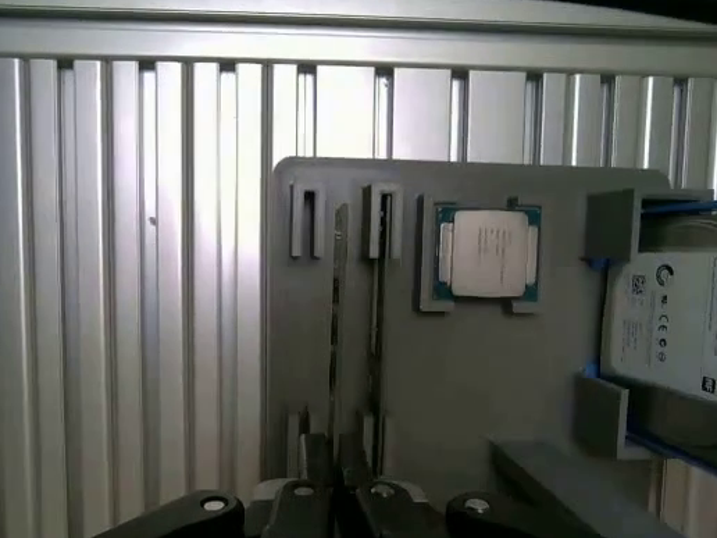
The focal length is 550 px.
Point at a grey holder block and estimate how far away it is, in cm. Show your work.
Location: (602, 401)
Opposite edges: (612, 382), (612, 458)
Apparent size = 458 − 382 = 76 px
Physical size ≈ 3.5 cm
Depth = focal length × physical size ÷ apparent size = 550 × 3.5 ÷ 76 = 25.3 cm
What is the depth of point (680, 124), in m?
0.292
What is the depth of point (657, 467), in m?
0.304
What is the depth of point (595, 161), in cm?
28.8
